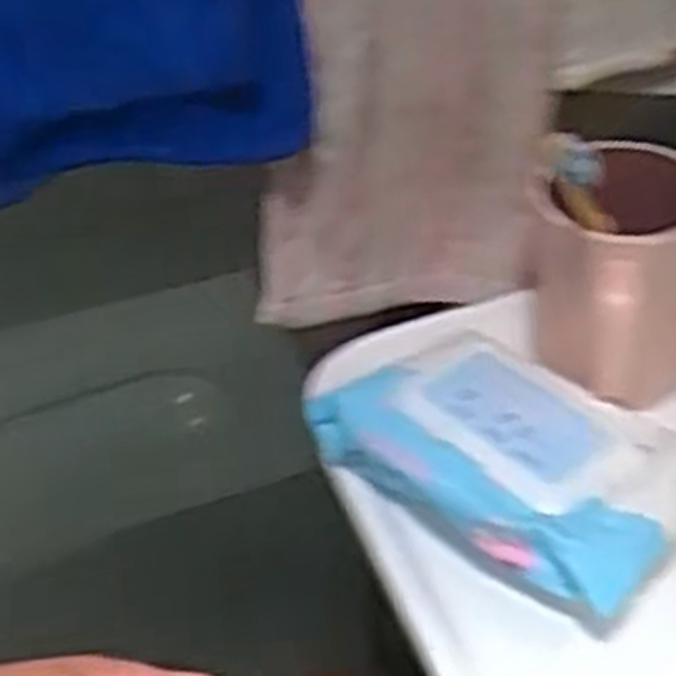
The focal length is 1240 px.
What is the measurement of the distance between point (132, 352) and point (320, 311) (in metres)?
1.291

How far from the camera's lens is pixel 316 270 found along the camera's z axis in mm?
633

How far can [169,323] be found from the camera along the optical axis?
192.9cm

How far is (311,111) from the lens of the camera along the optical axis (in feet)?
1.854

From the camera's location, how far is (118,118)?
545 mm

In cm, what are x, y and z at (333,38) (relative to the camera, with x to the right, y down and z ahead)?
(-0.2, -13.6, 55.6)

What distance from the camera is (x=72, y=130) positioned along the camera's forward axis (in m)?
0.548

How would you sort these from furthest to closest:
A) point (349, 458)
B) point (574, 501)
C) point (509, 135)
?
point (509, 135)
point (349, 458)
point (574, 501)

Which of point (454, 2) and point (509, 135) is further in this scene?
point (509, 135)

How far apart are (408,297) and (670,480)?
0.656ft

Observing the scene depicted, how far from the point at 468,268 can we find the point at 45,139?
24.0cm

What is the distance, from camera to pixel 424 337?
60.7 centimetres

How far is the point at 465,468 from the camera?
51.2cm

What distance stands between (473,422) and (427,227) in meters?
0.167

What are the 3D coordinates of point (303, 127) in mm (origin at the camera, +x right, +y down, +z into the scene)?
(-16, -97, 569)

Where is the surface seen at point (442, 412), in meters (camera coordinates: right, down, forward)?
(0.044, 0.030, 0.528)

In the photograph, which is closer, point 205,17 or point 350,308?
point 205,17

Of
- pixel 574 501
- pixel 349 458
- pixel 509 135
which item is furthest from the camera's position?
pixel 509 135

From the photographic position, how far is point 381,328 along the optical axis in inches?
25.02

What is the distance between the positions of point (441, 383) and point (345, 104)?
0.139 meters

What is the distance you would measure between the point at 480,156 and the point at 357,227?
0.076 metres

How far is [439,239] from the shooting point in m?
0.663
